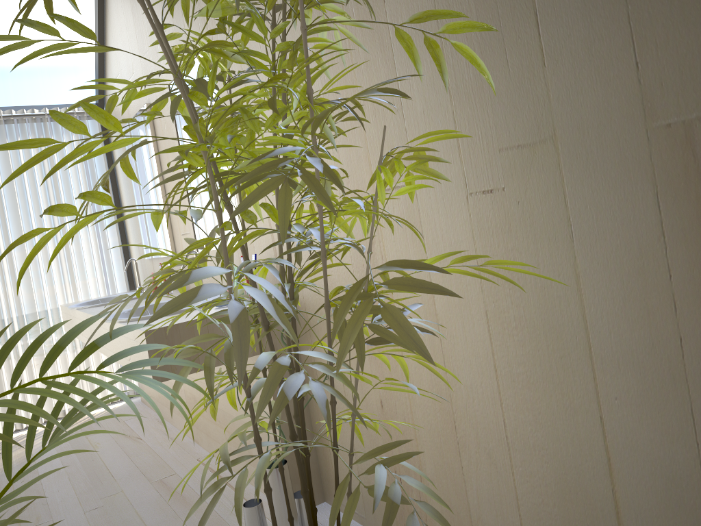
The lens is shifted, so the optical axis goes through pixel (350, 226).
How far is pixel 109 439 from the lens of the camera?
3.48m

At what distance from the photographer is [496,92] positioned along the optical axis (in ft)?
4.11

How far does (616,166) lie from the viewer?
3.44ft

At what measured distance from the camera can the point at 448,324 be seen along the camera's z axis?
1.50m

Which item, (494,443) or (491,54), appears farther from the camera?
(494,443)

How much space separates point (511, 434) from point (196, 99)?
39.9 inches

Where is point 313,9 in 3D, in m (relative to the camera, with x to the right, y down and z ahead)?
(-0.11, -0.64, 1.80)

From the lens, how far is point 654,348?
1.04 meters

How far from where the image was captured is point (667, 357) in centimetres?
102

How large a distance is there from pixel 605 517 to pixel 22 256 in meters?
3.89

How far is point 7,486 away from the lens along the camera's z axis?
2.63 feet

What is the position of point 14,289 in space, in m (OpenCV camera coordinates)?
(-2.20, 0.41, 3.97)

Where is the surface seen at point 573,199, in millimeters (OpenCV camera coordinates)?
(417, -50, 1135)

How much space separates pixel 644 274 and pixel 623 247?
0.19 feet

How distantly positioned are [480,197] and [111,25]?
133 inches

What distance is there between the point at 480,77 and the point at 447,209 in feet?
1.05

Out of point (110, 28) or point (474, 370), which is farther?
point (110, 28)

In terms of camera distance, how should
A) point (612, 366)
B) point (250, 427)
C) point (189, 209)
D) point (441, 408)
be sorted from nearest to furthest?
point (612, 366) → point (441, 408) → point (250, 427) → point (189, 209)

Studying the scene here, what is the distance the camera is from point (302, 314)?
7.13 ft

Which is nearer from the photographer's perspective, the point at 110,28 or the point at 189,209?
the point at 189,209

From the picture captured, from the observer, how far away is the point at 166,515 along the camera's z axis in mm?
2366

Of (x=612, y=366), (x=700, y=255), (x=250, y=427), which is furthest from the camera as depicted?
(x=250, y=427)

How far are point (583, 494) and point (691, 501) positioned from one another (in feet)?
0.77
